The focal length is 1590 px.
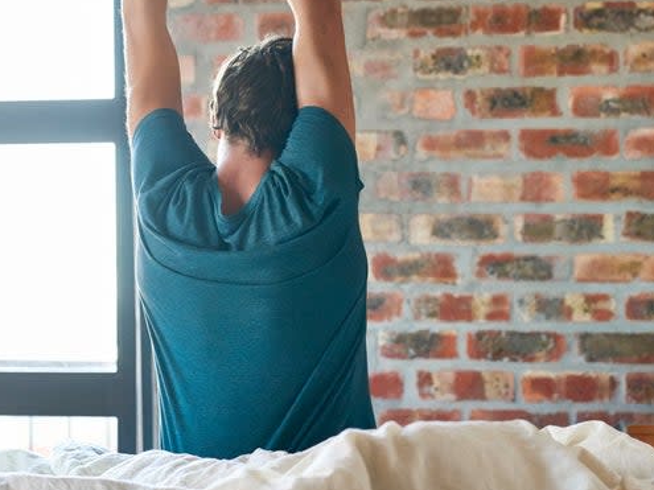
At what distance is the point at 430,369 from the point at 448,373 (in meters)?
0.04

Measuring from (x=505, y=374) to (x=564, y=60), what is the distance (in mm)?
726

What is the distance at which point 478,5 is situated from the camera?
362 centimetres

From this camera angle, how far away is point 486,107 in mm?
3615

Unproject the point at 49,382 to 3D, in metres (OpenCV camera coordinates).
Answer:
(-0.70, 0.35, 4.07)

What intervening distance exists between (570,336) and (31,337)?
1415 millimetres

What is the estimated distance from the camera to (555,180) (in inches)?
141

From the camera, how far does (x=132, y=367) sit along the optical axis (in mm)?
4049

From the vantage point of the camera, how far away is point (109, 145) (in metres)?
4.06

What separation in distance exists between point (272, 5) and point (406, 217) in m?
0.59

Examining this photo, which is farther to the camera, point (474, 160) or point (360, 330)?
point (474, 160)

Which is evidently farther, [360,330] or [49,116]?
[49,116]

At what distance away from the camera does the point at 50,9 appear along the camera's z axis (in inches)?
162

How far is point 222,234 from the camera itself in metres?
2.26

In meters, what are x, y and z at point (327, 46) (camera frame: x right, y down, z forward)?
(0.00, -0.30, 2.38)

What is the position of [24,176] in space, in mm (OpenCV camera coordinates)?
(-774, -176, 4091)

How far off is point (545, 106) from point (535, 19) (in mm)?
200

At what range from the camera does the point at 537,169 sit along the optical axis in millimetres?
3599

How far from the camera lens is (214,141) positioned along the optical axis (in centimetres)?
378

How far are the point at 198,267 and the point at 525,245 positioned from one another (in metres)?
1.50
